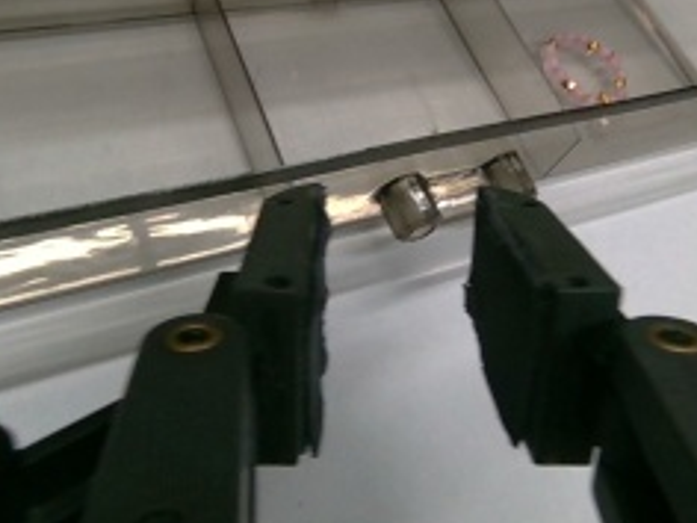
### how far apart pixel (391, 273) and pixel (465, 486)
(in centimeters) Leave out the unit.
4.5

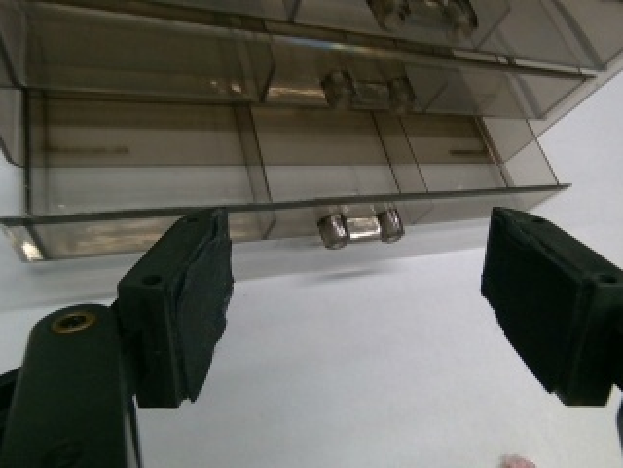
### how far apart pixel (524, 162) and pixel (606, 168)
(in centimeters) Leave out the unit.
10.1

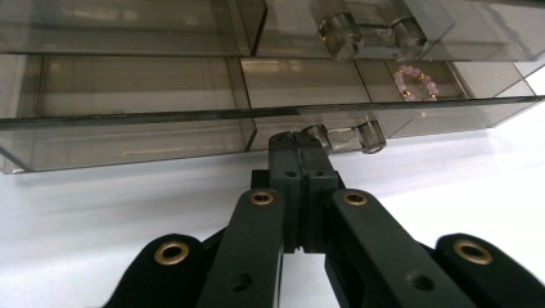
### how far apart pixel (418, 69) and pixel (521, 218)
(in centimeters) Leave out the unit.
9.7

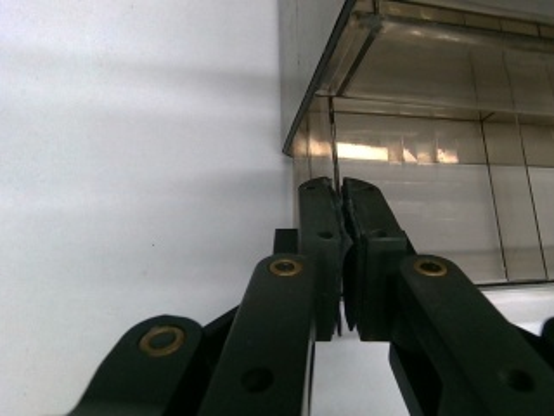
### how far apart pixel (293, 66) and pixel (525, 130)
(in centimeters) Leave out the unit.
11.2

